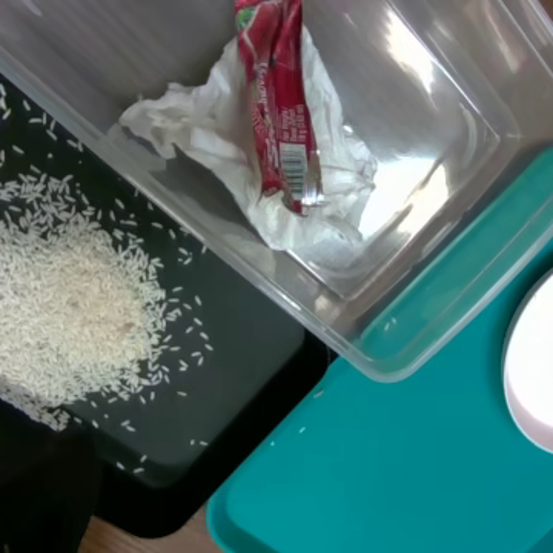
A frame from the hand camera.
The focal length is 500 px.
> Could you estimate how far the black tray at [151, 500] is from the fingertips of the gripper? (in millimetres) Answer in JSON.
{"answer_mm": 324}
